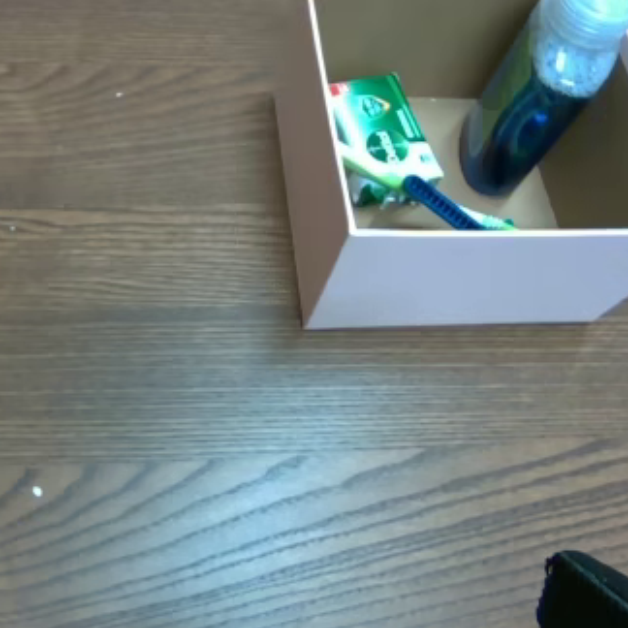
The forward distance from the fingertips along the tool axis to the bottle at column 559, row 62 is 0.299m.
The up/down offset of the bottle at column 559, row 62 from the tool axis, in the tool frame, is 0.063m up.
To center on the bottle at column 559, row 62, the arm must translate right.
